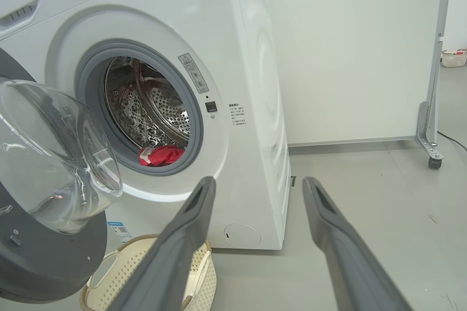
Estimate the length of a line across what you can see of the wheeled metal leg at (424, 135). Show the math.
Real size ~ 24.0 cm
Opposite edges: (418, 110), (434, 169)
Size in pixels = sqrt((434 - 418)**2 + (169 - 110)**2) = 61 px
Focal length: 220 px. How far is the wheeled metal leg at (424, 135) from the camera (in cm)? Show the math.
Depth = focal length * real size / size in pixels = 220 * 24.0 / 61 = 86.6 cm
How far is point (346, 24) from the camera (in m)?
0.768
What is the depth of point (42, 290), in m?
0.255
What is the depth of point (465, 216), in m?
0.621
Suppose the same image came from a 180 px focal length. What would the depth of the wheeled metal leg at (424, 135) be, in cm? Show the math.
Depth = focal length * real size / size in pixels = 180 * 24.0 / 61 = 70.8 cm
